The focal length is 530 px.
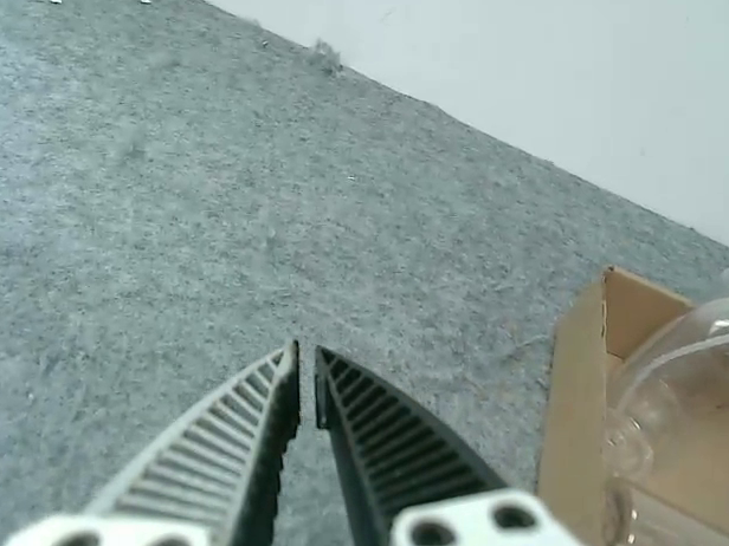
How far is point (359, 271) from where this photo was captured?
282 mm

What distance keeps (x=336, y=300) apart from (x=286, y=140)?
0.398 feet

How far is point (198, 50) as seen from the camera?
36.9cm

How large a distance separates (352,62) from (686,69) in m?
0.241

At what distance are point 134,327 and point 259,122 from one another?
163 millimetres

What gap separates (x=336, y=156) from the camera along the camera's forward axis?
33.4cm

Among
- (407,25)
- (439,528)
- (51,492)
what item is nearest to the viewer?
(439,528)

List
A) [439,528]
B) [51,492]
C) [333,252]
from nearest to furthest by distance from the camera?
[439,528]
[51,492]
[333,252]

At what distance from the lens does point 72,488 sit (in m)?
0.188

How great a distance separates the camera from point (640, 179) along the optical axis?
0.438m

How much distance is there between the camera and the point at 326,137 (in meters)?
0.344

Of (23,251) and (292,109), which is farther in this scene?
(292,109)

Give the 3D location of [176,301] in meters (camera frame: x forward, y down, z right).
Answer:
(0.241, 0.013, -0.085)

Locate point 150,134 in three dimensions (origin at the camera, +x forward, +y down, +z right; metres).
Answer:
(0.304, -0.079, -0.121)

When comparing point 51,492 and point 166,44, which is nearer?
point 51,492

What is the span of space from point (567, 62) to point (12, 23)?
0.382 metres

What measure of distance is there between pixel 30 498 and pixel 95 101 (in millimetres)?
222

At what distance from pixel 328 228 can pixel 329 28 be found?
0.214 m

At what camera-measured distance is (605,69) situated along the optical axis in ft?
1.297

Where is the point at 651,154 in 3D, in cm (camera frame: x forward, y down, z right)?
(42.2, -9.3, 22.5)

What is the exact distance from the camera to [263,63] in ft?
1.251

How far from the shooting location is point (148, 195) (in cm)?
27.4

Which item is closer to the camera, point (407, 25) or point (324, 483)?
point (324, 483)
